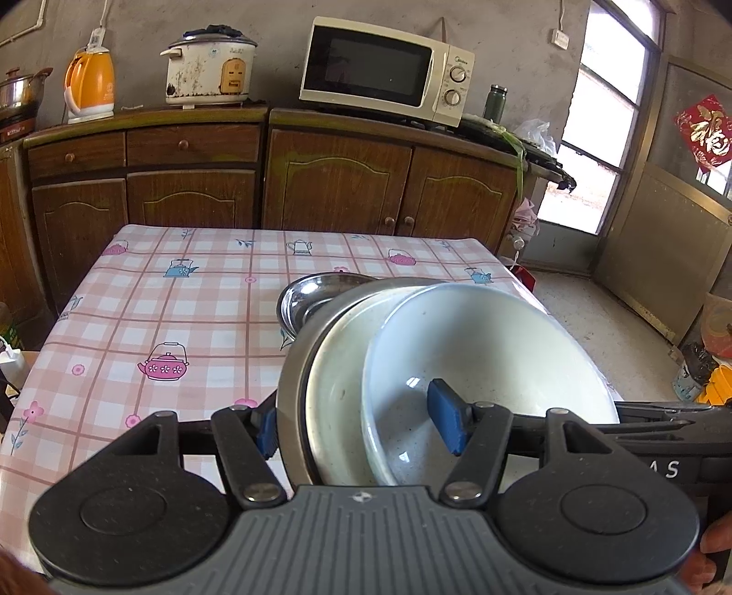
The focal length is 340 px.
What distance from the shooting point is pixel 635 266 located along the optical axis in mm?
1705

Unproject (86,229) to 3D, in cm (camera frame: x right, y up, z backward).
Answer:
(-76.2, 22.6, -68.4)

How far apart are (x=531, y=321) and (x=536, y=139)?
4.211 feet

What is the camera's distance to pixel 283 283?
537mm

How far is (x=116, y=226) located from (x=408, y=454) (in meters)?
0.93

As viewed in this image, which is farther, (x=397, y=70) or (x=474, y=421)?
(x=397, y=70)

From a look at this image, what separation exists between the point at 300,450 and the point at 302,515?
3.9 centimetres

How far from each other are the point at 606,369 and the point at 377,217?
1.20 m

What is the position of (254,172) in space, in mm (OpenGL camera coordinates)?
(-267, 340, -753)

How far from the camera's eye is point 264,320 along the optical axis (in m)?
0.46

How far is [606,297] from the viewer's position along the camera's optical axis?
1.84 meters

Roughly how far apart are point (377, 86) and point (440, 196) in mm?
346

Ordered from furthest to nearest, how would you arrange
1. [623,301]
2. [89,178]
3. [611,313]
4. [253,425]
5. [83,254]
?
[623,301] > [611,313] > [83,254] > [89,178] > [253,425]

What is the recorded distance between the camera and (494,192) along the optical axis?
89.8 cm

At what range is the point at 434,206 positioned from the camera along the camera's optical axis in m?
0.90

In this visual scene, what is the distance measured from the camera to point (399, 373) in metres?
0.14

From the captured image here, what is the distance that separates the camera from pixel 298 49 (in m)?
0.91

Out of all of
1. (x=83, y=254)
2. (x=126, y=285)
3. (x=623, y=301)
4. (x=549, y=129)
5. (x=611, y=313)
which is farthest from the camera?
(x=623, y=301)

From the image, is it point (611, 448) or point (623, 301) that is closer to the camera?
point (611, 448)

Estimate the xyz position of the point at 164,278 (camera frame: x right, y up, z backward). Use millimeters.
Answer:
(-324, 55, -484)

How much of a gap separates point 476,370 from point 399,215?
31.16 inches

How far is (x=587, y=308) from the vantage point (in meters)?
1.66
